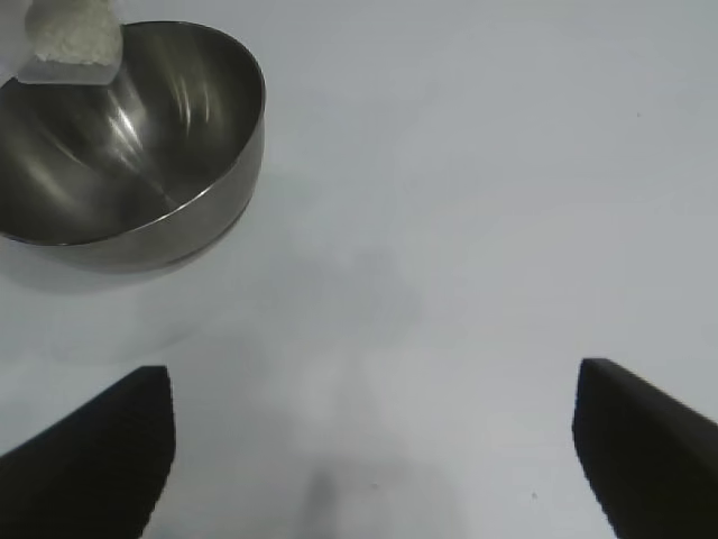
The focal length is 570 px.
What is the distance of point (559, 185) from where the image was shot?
449 mm

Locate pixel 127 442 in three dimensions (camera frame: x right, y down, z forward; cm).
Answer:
(-4.1, 3.2, 10.1)

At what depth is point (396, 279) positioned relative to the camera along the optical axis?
40.2cm

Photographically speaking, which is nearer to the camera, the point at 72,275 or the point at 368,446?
the point at 368,446

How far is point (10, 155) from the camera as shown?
413 millimetres

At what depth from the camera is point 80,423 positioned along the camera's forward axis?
0.094m

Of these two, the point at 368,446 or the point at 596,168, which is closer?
the point at 368,446

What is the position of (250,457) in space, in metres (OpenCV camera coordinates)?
(-0.064, 0.115, 0.332)

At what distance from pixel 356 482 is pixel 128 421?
0.799 ft

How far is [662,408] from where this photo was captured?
97mm

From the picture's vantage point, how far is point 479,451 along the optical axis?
1.079ft

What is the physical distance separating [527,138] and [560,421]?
244 mm

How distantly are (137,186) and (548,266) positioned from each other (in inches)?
12.62

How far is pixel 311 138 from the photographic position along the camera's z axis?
0.494 metres

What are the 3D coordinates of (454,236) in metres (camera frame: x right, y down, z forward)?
(0.068, -0.015, 0.423)

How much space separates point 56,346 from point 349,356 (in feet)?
0.633

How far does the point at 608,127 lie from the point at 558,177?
0.077 metres

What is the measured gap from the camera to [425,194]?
0.449 m

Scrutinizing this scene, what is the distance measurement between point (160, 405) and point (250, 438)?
0.781 feet

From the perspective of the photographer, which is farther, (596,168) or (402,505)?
(596,168)

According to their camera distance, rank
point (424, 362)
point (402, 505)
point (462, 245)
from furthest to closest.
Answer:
point (462, 245)
point (424, 362)
point (402, 505)

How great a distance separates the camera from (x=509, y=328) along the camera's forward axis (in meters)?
0.376

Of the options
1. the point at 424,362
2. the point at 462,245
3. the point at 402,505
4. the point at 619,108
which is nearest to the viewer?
the point at 402,505
